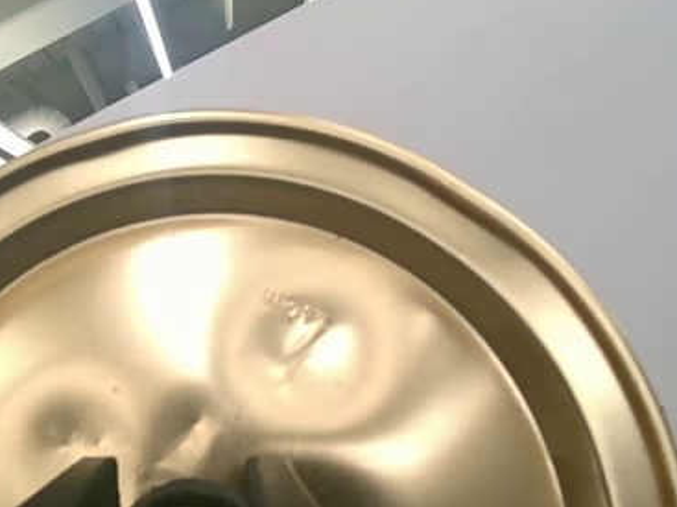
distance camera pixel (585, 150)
358 millimeters
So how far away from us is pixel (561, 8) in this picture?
381 millimeters
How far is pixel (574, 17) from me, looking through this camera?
380 millimeters
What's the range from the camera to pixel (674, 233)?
348 millimeters
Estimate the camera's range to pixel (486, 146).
355 millimeters
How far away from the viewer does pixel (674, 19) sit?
382 millimeters
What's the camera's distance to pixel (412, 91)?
360 millimeters
